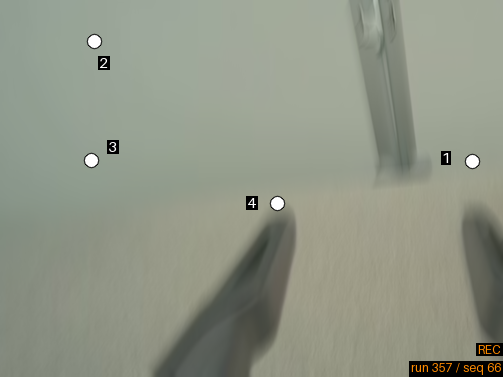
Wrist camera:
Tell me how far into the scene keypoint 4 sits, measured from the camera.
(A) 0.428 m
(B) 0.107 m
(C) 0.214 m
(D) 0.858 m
A
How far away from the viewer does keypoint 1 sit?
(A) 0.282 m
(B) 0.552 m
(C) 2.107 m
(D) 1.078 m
B
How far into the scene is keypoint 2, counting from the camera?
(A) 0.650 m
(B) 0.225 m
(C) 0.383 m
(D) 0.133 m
A
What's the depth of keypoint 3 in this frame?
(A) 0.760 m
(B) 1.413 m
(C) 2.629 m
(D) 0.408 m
A
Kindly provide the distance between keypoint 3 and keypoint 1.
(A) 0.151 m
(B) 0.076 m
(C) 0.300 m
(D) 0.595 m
D
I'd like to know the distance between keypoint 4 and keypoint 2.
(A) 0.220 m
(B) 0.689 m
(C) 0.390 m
C
